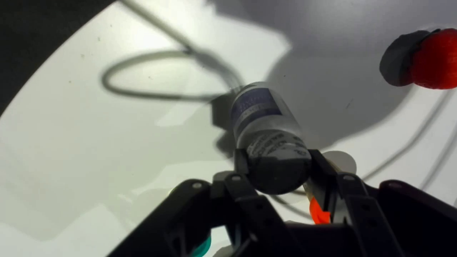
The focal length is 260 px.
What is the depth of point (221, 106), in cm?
23.1
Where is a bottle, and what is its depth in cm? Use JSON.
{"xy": [267, 131], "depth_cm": 15.5}
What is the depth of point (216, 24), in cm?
20.4
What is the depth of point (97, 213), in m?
0.267
